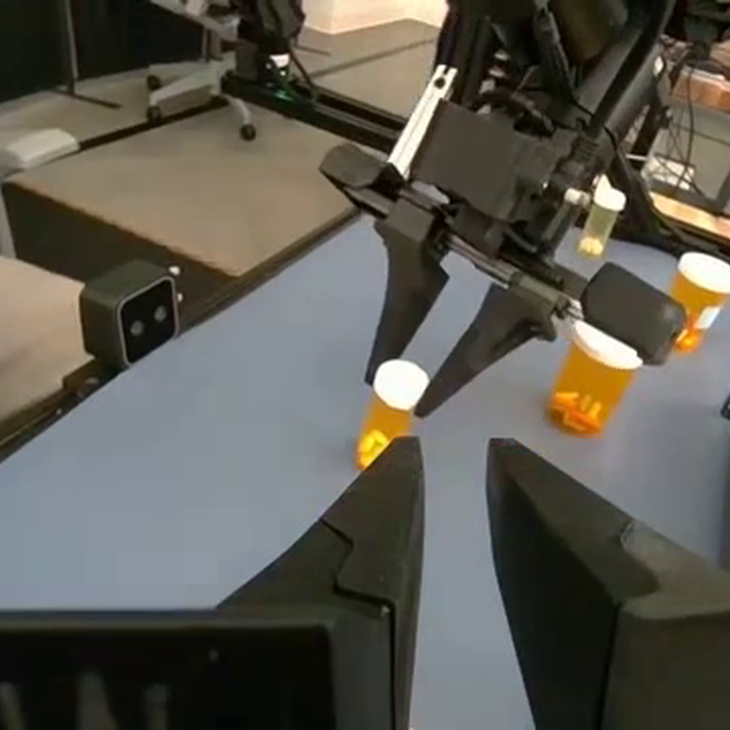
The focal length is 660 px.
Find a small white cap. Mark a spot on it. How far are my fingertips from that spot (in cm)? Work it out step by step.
Where the fingertips would meet: pixel (471, 474), depth ≈ 10.9 cm
Small white cap: pixel (402, 378), depth ≈ 32.7 cm
Ahead = object depth − fingertip depth = 32.7 − 10.9 = 21.8 cm
Right of the fingertips ≈ -1.3 cm
Down from the fingertips ≈ -1.1 cm
Distance = √(ahead² + right² + down²) = √(21.8² + (-1.3)² + (-1.1)²) = 21.9 cm
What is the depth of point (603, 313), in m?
0.310
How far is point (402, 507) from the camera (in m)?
0.079
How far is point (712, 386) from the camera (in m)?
0.494
